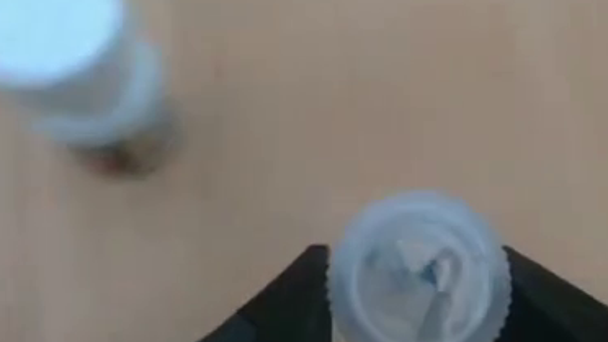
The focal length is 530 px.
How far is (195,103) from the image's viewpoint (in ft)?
0.574

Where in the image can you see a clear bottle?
(419, 285)

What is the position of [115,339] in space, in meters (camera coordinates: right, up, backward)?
(-0.053, -0.048, -0.153)

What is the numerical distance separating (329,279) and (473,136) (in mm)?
102

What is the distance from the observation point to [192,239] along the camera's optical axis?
16.2cm

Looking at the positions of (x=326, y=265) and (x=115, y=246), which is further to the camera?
(x=115, y=246)

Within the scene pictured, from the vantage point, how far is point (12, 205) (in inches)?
6.43

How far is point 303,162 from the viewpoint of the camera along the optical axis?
17.0cm

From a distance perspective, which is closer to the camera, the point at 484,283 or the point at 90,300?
the point at 484,283

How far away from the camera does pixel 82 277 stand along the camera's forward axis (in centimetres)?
15.8

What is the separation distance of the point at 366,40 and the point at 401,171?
48 millimetres

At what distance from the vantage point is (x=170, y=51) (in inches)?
7.09

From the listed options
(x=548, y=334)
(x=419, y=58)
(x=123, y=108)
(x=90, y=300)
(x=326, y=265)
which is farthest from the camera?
(x=419, y=58)

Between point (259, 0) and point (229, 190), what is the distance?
68mm

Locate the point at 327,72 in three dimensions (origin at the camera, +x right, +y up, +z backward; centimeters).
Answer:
(0.8, 3.3, -18.0)

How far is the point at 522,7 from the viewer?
0.192 meters

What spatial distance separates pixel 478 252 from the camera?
0.087 meters
